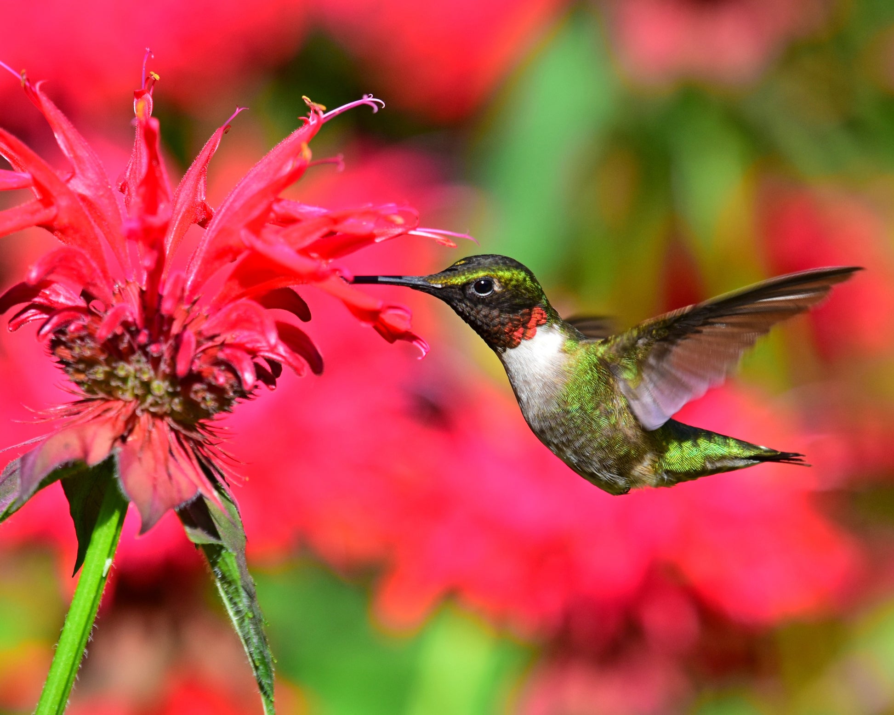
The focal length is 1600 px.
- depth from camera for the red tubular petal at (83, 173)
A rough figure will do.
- Depth: 25 centimetres.
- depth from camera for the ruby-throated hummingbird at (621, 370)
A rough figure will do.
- Depth: 29 centimetres.
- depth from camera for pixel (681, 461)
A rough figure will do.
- Depth: 30 centimetres.
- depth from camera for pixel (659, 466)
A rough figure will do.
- Depth: 30 centimetres.
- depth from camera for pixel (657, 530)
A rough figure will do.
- Depth: 37 centimetres.
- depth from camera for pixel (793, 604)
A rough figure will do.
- Depth: 37 centimetres.
